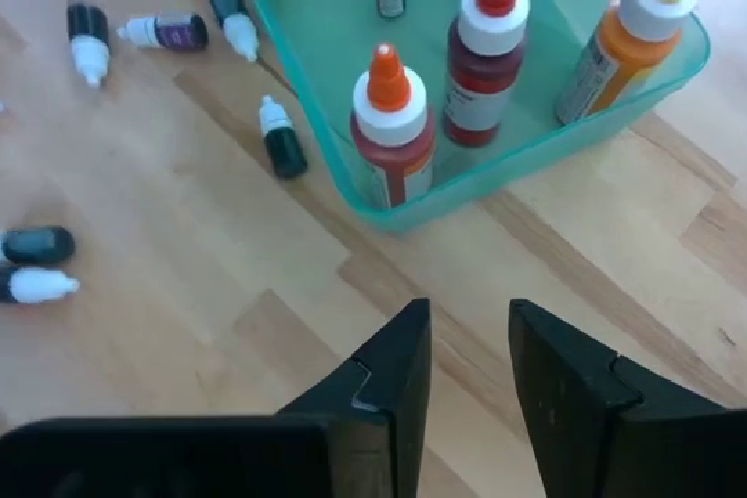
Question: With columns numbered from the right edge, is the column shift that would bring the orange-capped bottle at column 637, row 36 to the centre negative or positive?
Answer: positive

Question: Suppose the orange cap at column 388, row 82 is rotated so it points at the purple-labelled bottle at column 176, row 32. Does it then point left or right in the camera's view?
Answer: left

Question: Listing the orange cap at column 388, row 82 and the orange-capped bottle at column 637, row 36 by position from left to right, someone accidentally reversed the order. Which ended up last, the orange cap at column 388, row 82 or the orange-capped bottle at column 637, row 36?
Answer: the orange cap

